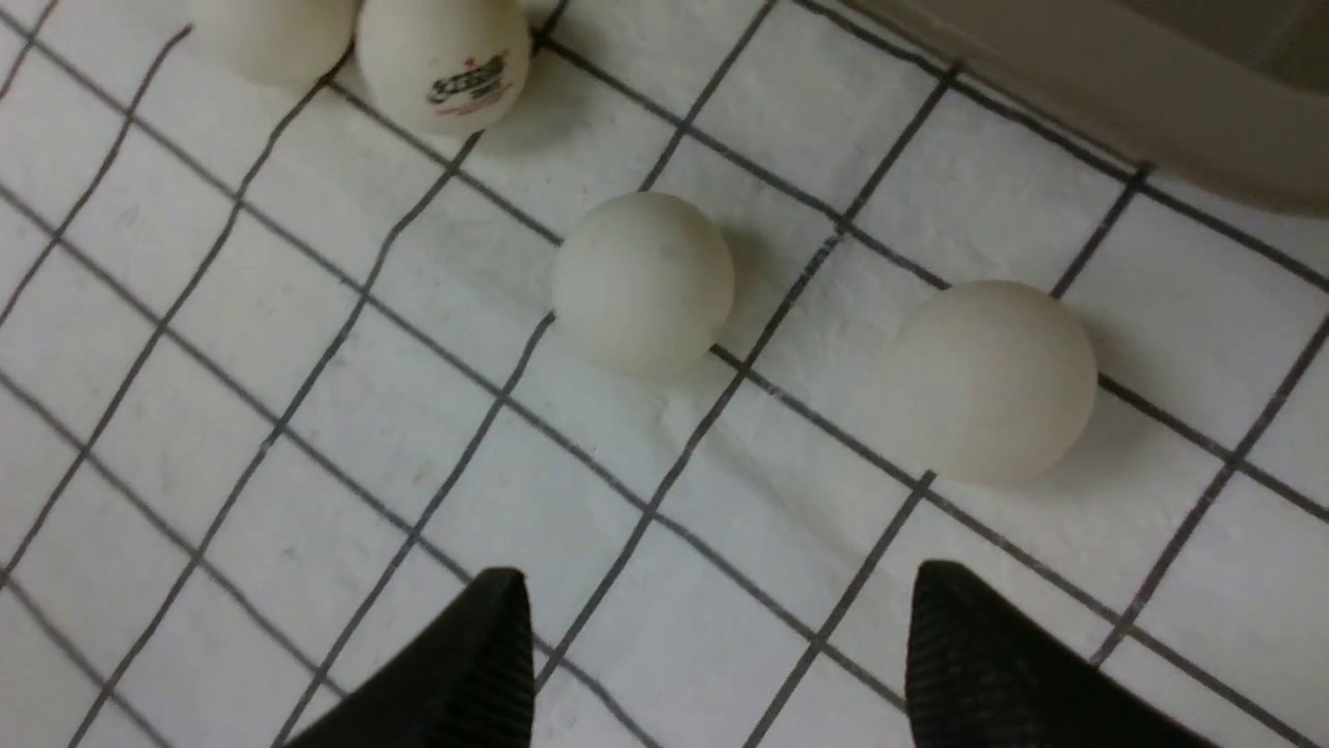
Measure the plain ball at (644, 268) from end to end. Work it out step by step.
Actual size ≈ 3.9 cm
Edge pixels: (636, 375), (651, 194)
Apparent size = √((651 - 636)² + (375 - 194)²) = 182 px
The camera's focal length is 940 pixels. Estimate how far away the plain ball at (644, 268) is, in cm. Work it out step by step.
Depth = focal length × actual size / apparent size = 940 × 3.9 / 182 = 20.1 cm
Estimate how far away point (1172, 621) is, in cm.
18.5
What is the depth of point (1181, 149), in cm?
11.8
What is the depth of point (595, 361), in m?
0.20
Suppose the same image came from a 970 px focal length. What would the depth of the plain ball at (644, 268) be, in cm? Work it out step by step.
Depth = focal length × actual size / apparent size = 970 × 3.9 / 182 = 20.8 cm
